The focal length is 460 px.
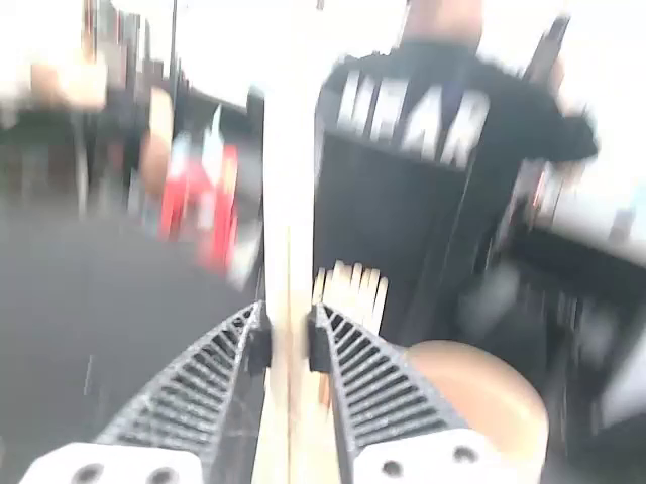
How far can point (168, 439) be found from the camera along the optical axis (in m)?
0.081

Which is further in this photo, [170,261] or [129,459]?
[170,261]

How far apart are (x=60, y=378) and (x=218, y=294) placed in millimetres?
190

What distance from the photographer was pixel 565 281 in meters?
1.640

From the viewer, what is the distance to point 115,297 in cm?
49.8

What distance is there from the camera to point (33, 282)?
492 mm

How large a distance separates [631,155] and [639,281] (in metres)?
0.502

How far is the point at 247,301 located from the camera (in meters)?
0.546

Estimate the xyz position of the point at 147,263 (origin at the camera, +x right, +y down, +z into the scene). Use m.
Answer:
(-0.208, 0.034, 0.565)

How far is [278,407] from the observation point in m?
0.134

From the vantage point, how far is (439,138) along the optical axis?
0.776 metres

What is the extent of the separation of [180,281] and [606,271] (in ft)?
5.085

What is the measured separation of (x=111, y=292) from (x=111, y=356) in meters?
0.099

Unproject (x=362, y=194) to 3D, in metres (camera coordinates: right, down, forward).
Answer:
(0.081, -0.074, 0.806)

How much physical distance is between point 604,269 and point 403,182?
1.165 meters

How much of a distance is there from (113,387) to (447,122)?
631mm

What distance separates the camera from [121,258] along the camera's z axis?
563 mm

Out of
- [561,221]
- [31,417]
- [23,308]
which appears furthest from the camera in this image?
[561,221]

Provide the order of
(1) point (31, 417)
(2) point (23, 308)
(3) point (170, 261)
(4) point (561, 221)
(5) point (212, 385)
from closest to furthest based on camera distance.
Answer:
(5) point (212, 385)
(1) point (31, 417)
(2) point (23, 308)
(3) point (170, 261)
(4) point (561, 221)

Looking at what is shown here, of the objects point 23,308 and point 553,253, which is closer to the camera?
point 23,308

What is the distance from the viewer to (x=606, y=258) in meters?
1.567

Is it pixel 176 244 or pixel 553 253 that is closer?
pixel 176 244

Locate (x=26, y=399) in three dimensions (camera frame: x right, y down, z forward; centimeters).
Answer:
(-23.4, 13.2, 36.9)
